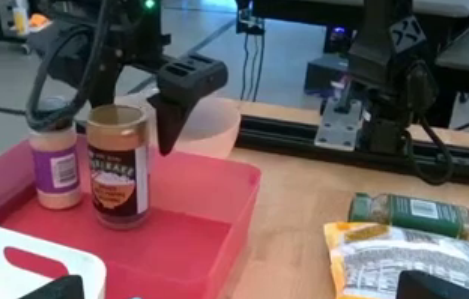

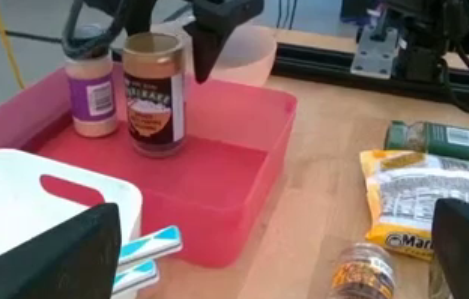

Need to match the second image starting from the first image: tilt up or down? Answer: down
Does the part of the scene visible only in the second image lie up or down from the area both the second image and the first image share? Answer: down
